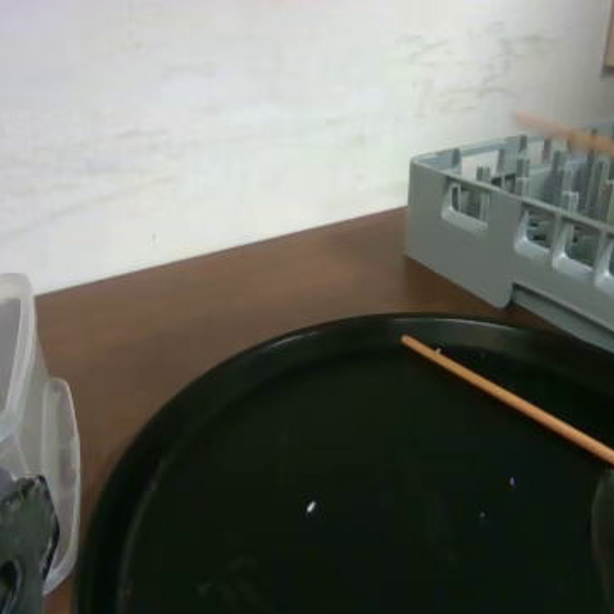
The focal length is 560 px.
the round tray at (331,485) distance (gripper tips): 23.8 centimetres
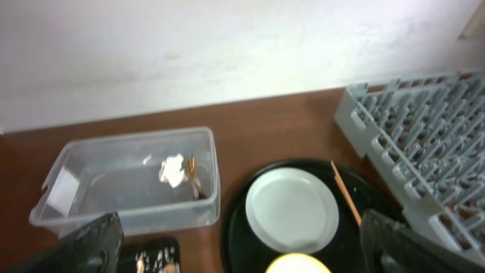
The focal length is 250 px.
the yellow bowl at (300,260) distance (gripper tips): 37.1 centimetres
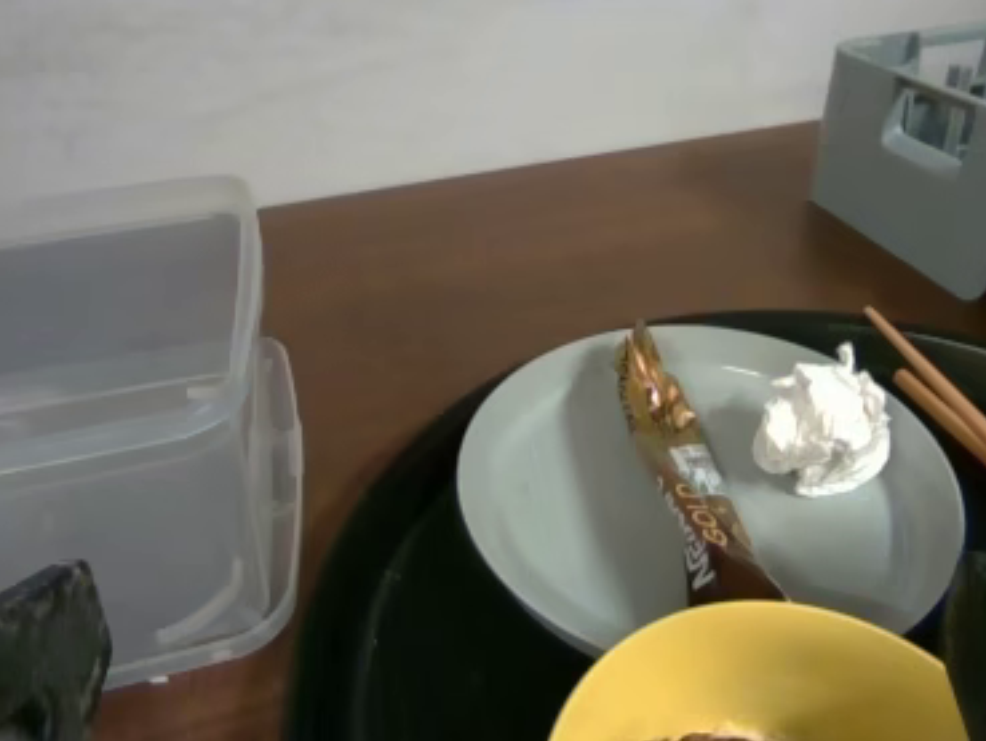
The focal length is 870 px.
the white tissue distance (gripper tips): 25.9 centimetres
